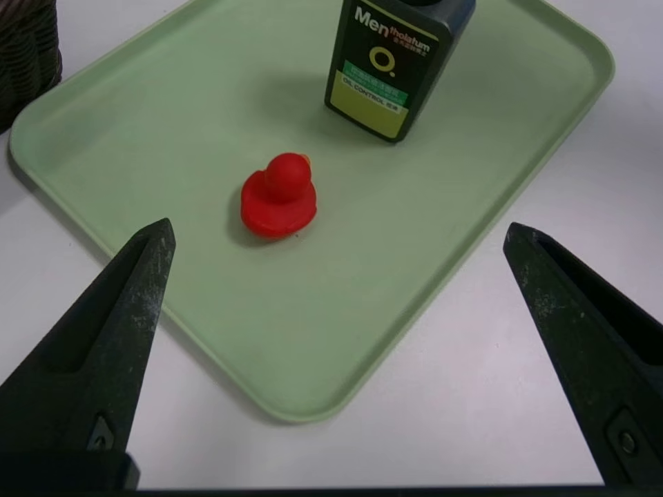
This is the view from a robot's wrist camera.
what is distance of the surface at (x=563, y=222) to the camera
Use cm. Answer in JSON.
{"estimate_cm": 30.9}
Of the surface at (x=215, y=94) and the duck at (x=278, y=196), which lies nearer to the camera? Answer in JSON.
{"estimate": "duck at (x=278, y=196)"}
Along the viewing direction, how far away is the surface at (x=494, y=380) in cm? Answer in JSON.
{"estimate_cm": 26.1}
